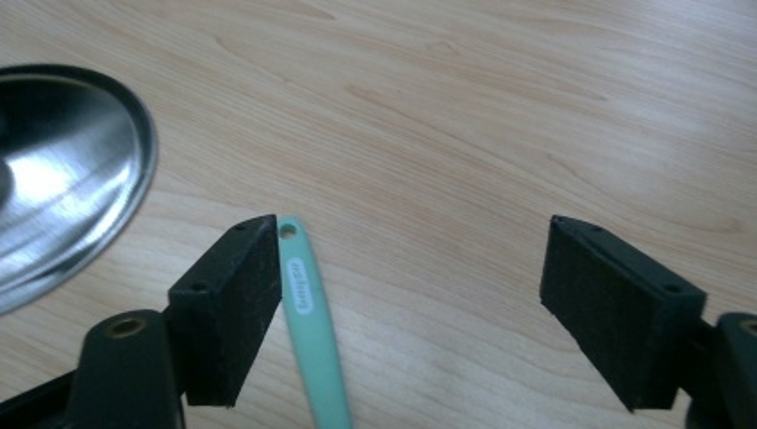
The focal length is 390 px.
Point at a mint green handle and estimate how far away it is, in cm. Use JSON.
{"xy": [306, 304], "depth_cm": 15.4}
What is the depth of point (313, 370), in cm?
14.5
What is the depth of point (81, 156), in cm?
18.9
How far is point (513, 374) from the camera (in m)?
0.153
